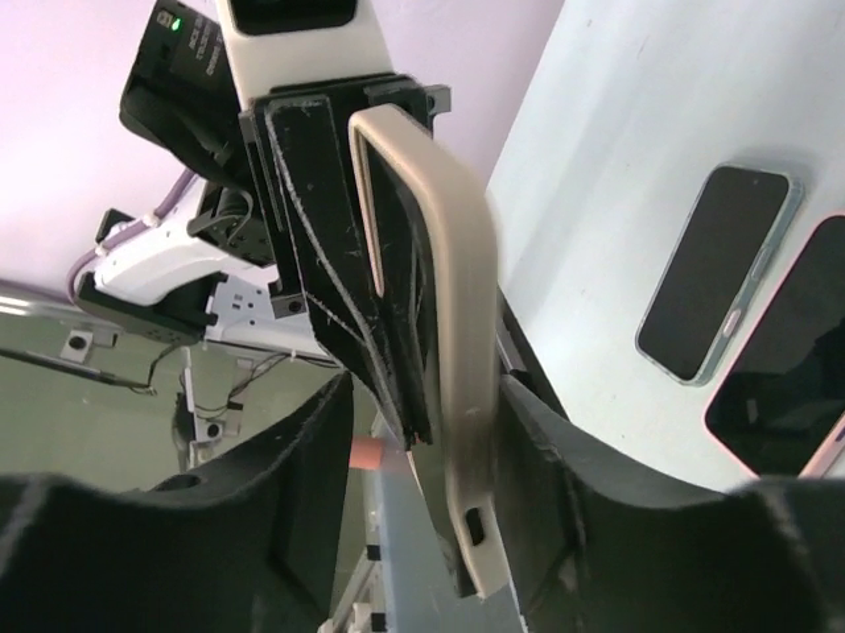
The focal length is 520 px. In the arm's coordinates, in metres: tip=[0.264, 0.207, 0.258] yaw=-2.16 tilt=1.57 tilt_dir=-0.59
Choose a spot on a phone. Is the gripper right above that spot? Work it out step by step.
Phone: pixel (743, 211)
Going straight down, the gripper lands: right of the picture
Gap right in the picture: about 0.000 m
Gap up in the picture: about 0.187 m
Picture right, in the arm's axes = (cos(yaw), sin(yaw)) = (cos(-2.16), sin(-2.16)) = (-0.556, -0.831)
Picture up, in the arm's axes = (-sin(yaw), cos(yaw)) = (0.831, -0.556)
Move = gap right * picture right + gap up * picture up = 0.000 * (-0.556, -0.831) + 0.187 * (0.831, -0.556) = (0.155, -0.104) m
Target = tip + move = (0.264, 0.207) + (0.155, -0.104) = (0.419, 0.103) m
Length of the move = sqrt(0.155^2 + (-0.104)^2) = 0.187 m
Lined up (within 0.02 m)? 0.187 >= 0.02, so no
